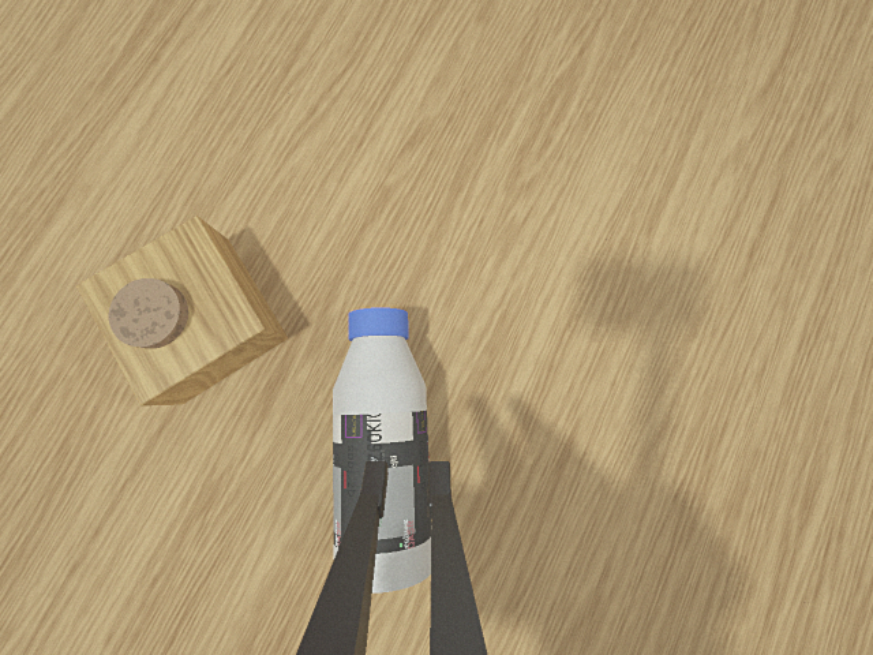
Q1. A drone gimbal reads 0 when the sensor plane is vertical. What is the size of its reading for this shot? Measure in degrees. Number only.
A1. 81

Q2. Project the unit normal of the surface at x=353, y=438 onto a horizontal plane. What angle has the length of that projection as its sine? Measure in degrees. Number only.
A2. 25

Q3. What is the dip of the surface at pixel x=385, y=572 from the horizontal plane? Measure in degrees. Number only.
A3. 9

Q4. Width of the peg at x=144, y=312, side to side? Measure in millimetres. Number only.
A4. 33

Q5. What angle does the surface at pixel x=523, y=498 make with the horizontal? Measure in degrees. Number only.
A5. 0

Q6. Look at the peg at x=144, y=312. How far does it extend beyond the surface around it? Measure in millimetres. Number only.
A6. 7

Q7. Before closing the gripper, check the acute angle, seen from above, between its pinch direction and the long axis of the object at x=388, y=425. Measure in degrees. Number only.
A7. 87

